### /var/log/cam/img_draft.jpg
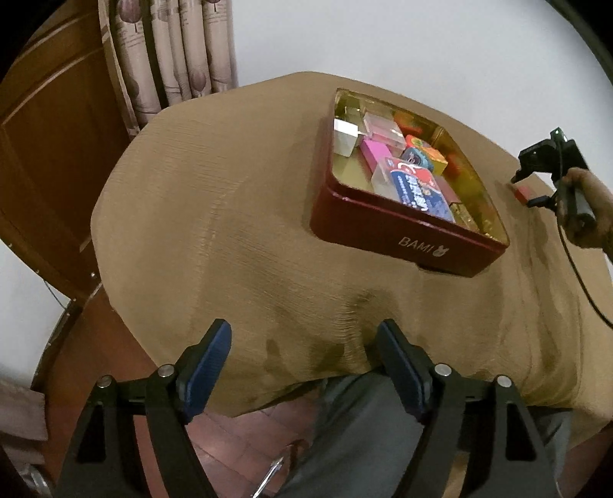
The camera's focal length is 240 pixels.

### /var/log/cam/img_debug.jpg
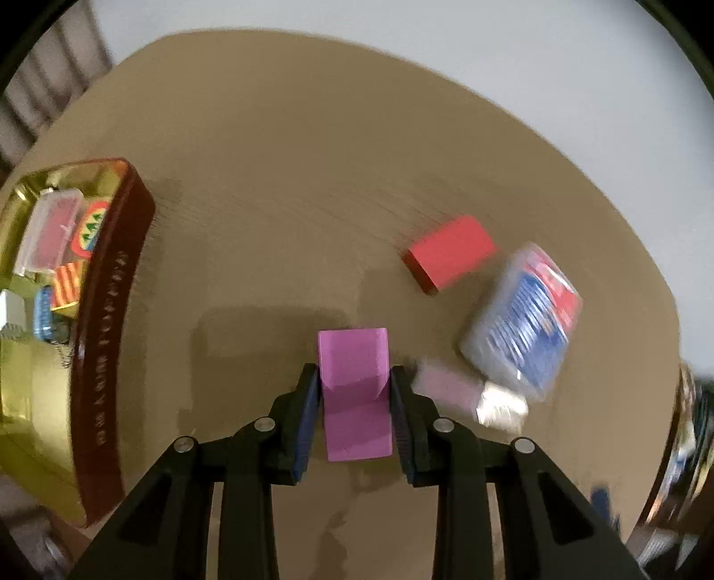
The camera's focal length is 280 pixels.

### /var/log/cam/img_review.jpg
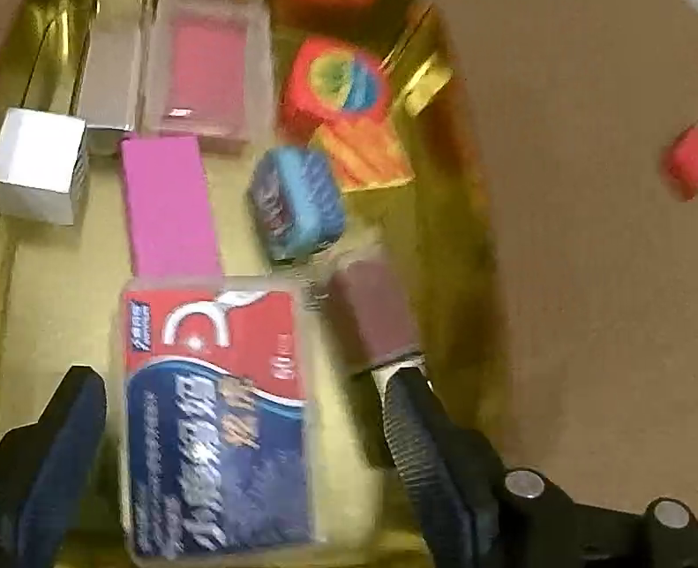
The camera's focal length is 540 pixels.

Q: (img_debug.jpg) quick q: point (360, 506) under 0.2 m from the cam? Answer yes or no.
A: yes
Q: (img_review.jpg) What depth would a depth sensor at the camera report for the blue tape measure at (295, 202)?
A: 0.178 m
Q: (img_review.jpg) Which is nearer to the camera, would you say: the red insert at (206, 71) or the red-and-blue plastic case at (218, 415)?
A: the red-and-blue plastic case
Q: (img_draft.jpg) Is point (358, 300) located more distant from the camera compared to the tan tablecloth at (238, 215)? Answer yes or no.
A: no
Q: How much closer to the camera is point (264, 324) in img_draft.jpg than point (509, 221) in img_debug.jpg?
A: 0.048 m
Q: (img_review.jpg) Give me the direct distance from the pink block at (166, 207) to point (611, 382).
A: 0.212 m
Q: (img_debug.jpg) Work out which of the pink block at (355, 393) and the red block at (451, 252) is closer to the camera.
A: the pink block
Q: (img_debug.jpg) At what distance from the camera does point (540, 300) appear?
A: 0.149 m
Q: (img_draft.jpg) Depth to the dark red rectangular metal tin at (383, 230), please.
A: 0.153 m
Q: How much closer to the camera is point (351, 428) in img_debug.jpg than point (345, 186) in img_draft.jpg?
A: 0.022 m
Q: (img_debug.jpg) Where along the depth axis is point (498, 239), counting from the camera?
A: 0.202 m
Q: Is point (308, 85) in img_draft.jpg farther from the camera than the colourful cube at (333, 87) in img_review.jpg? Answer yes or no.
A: yes
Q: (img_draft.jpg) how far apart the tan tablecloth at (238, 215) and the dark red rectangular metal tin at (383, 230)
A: 0.116 m
